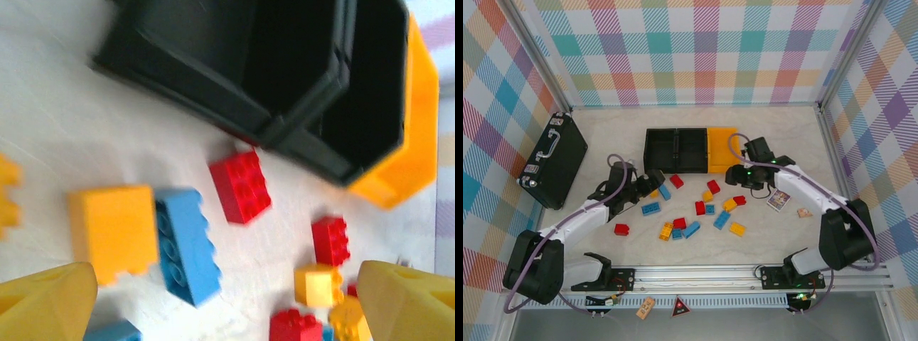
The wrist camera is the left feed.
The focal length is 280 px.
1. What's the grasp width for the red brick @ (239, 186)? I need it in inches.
roughly 1.4 in
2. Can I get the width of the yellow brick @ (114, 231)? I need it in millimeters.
roughly 40 mm
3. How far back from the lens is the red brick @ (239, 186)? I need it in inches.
roughly 7.6 in
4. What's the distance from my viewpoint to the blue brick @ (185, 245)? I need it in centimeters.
roughly 14.8 cm
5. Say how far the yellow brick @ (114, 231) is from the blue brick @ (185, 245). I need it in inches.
roughly 1.6 in
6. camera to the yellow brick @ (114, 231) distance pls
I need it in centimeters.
roughly 12.3 cm
